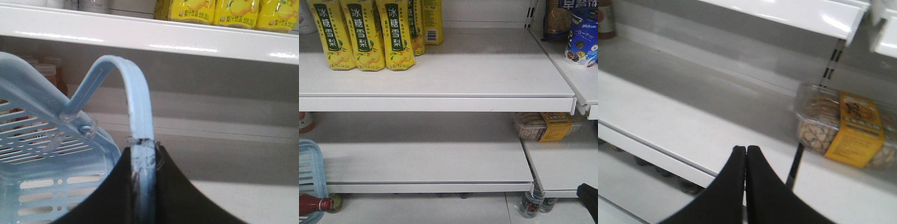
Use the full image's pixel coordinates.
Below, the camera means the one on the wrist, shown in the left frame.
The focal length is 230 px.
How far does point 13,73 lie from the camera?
124mm

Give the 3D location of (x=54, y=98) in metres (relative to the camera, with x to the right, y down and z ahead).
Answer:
(-0.066, -0.010, 0.160)

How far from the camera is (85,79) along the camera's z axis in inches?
5.66

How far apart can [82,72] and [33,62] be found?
138mm

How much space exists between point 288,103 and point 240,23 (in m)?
0.449

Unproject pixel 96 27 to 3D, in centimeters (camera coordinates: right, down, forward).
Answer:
(-5.6, -8.9, 23.9)

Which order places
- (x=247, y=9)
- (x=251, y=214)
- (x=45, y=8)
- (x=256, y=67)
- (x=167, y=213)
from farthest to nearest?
(x=256, y=67)
(x=251, y=214)
(x=247, y=9)
(x=45, y=8)
(x=167, y=213)

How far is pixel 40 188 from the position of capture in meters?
0.316

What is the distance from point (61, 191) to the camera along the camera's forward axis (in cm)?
30.6

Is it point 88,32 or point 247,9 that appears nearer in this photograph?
point 88,32

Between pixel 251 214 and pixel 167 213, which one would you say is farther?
pixel 251 214

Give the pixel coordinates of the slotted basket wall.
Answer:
(41, 155)

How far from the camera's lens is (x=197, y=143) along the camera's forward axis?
644mm

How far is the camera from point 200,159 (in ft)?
1.889

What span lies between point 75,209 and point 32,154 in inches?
9.73

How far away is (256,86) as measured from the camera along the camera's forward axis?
0.647 metres

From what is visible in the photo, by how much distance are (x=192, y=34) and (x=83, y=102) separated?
14.6 cm

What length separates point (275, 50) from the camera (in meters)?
0.257
